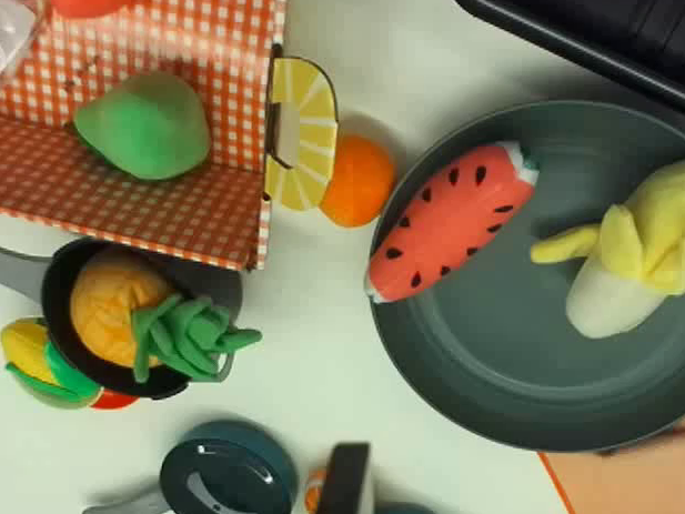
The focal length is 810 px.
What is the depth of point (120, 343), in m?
0.525
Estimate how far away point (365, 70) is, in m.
0.507
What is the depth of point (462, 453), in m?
0.658
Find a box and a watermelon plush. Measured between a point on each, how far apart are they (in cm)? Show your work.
Box: at (34, 192), depth ≈ 49.8 cm
Watermelon plush: at (451, 222), depth ≈ 49.8 cm
Gap across the image ≈ 25.5 cm
Depth gap = 49.8 − 49.8 = 0.0 cm
Distance = √(gap across the image² + depth gap²) = √(25.5² + 0.0²) = 25.5 cm
